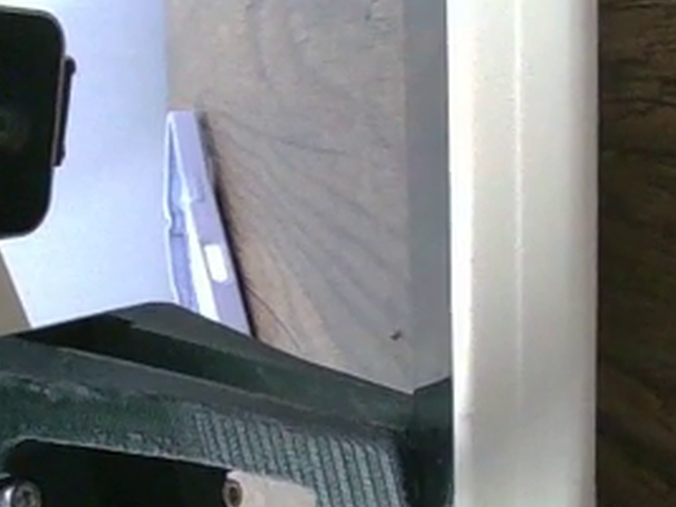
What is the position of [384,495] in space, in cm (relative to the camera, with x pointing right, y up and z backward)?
(0.7, -3.4, -13.7)

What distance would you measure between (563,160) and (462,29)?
0.53 inches

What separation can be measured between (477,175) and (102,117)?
1.781 ft

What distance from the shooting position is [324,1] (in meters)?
0.251

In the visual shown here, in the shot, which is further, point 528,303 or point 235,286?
point 235,286

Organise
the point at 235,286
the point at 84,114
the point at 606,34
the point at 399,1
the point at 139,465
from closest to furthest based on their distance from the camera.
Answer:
the point at 606,34 < the point at 139,465 < the point at 399,1 < the point at 235,286 < the point at 84,114

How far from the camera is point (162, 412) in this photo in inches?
5.70

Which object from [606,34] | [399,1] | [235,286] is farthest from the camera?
[235,286]

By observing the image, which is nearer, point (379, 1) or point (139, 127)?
point (379, 1)

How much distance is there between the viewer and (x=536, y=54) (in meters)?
0.081

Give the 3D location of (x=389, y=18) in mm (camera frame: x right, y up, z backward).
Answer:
(11, 48, -207)

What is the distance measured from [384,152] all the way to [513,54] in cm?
13.4

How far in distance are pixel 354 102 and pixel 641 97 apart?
4.59 inches

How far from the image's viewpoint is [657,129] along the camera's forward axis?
0.393 feet

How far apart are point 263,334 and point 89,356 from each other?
0.188 m

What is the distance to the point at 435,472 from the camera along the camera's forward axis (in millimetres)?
142

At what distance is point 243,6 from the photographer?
344 millimetres

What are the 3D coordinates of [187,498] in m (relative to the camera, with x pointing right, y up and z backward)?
(-0.027, -0.045, -0.180)

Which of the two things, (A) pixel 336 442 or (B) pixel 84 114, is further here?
(B) pixel 84 114

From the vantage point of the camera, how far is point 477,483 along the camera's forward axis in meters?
0.084

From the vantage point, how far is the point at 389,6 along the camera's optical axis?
0.207 m

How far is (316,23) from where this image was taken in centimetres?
26.0

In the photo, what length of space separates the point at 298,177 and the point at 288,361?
0.391 ft
